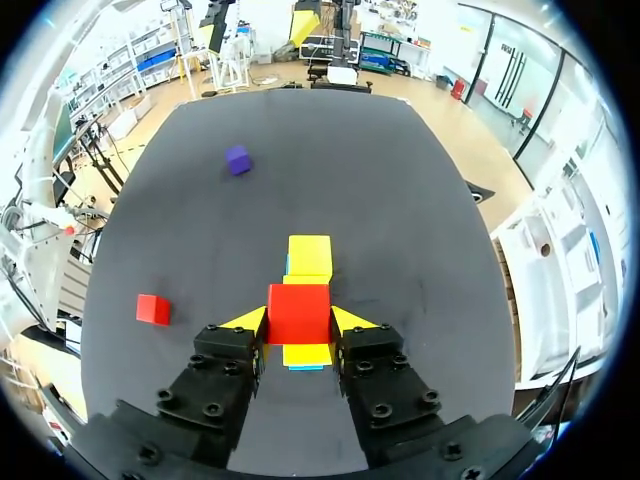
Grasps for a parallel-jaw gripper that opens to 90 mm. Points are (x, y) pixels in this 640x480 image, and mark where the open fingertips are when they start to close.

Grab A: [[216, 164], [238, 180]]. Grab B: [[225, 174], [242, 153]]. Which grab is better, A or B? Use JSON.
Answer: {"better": "B", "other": "slips"}

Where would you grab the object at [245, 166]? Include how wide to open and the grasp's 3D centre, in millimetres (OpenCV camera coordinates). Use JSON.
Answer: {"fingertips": [[222, 170], [253, 157]], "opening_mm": 52, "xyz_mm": [-107, -108, 306]}

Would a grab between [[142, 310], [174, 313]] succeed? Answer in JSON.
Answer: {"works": true}

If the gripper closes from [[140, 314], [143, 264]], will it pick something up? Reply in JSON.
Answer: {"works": false, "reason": "slips"}

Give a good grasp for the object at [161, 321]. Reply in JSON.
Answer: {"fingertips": [[150, 332], [166, 291]]}

